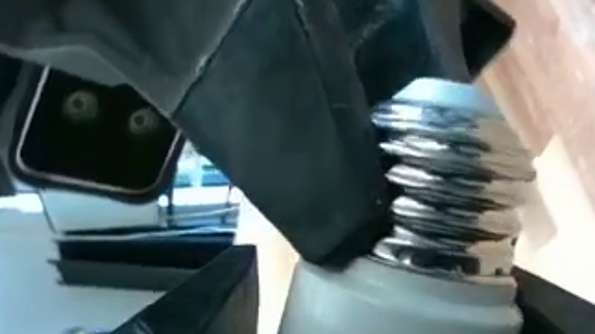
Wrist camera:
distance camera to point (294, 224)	8.0 centimeters
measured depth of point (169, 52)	9.5 centimeters
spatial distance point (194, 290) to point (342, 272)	2.2 centimeters
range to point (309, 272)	7.9 centimeters
